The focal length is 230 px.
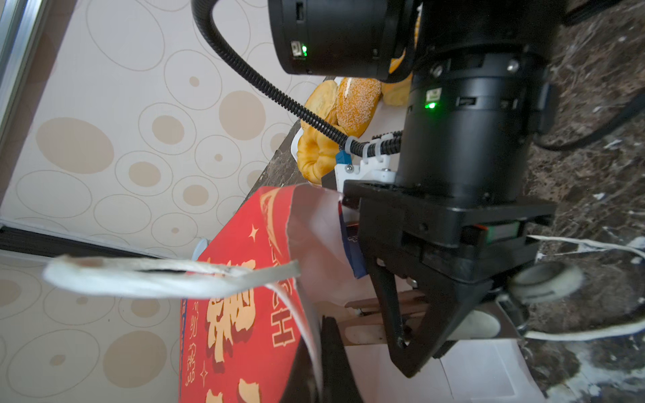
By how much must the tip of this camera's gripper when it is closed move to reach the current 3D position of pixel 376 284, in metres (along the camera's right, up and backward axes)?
(0.035, 0.004, -0.043)

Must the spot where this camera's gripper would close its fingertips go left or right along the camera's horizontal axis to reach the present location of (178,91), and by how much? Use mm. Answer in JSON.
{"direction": "left", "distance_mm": 287}

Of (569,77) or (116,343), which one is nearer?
(569,77)

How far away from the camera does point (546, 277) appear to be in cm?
9.1

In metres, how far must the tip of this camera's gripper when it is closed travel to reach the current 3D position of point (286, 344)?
0.013

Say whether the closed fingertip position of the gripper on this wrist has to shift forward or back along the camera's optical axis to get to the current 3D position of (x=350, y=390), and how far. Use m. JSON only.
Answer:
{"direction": "back", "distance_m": 0.032}

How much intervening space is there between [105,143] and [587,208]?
2.288 ft

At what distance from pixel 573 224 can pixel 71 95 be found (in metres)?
0.695

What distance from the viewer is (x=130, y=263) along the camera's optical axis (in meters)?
0.077

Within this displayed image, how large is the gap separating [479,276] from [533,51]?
0.082 metres

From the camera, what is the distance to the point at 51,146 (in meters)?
0.419

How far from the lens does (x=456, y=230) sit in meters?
0.077

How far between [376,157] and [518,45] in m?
0.104

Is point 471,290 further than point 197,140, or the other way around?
point 197,140

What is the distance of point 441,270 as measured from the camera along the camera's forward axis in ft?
0.316

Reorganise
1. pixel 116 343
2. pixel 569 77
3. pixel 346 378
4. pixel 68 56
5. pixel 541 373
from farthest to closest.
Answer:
pixel 116 343 → pixel 68 56 → pixel 569 77 → pixel 541 373 → pixel 346 378

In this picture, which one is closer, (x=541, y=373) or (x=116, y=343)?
(x=541, y=373)

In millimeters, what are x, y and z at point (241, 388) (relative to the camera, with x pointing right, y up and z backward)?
(-36, -81, -104)

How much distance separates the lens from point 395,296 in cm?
13.6

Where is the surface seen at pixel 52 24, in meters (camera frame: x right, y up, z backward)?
(-0.416, 0.258, -0.351)

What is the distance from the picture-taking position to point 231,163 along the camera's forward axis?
1.878ft

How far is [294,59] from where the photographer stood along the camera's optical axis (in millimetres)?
116

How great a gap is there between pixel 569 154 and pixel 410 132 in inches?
6.63

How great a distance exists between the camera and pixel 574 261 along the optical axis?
16.1 cm

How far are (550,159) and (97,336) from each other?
0.723 metres

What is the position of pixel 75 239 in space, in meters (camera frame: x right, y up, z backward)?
(-0.554, -0.081, -0.511)

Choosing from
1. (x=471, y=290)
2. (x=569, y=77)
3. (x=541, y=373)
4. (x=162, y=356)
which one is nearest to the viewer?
(x=471, y=290)
